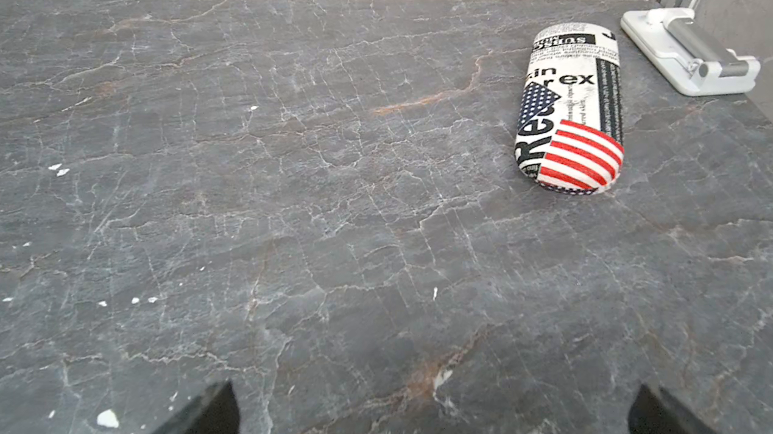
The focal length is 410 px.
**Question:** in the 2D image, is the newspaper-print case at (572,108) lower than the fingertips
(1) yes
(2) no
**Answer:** (2)

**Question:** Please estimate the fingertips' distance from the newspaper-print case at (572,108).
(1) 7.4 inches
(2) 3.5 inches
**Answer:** (1)

